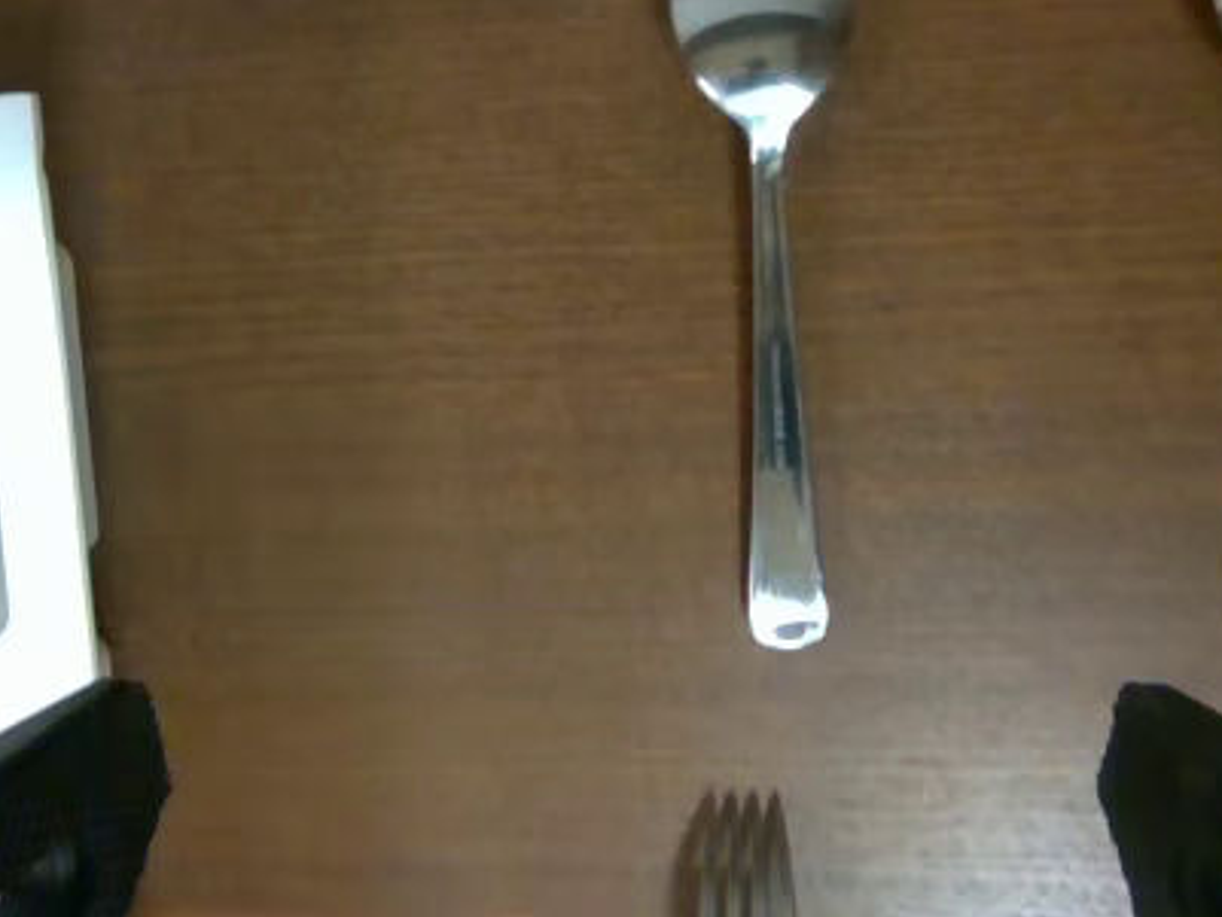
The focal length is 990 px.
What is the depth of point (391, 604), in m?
0.255
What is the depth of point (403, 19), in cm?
24.3
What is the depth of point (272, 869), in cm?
26.4
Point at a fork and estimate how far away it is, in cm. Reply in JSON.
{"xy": [742, 857], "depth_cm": 25.3}
